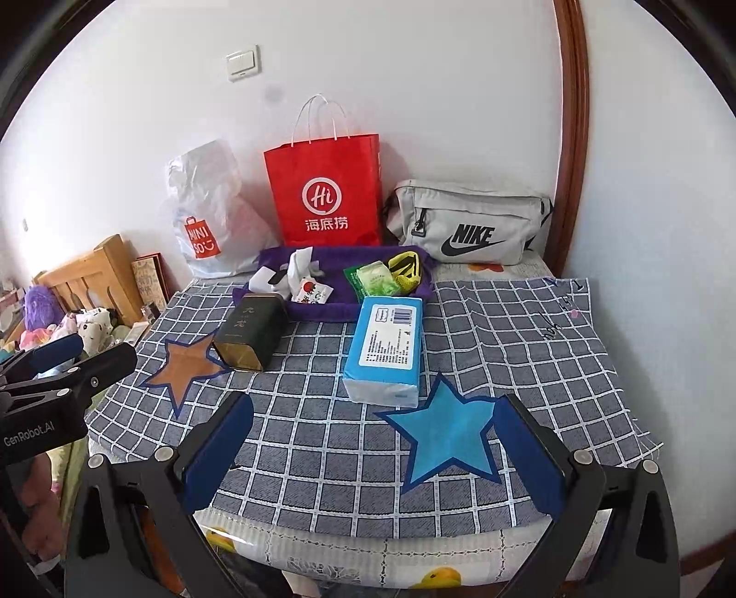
How far is the spot at pixel <538, 445> from me, looking through this camera? Round it. -> ~7 cm.
At what distance from the camera does the spot at pixel <140, 419> appear? Round it. -> ~32 cm.
Give the depth of the spot at pixel <601, 442> relative to the camera. Round it. -> ~25 cm.
The spot at pixel <506, 350> is how far from the camera? Round it. -> ~40 cm.
What distance separates the spot at pixel <183, 327> from the spot at pixel <297, 514>? Round it. -> ~44 cm.
Which sits closer to the camera, the spot at pixel <297, 514> or the spot at pixel <328, 395>, in this frame? -> The spot at pixel <297, 514>.
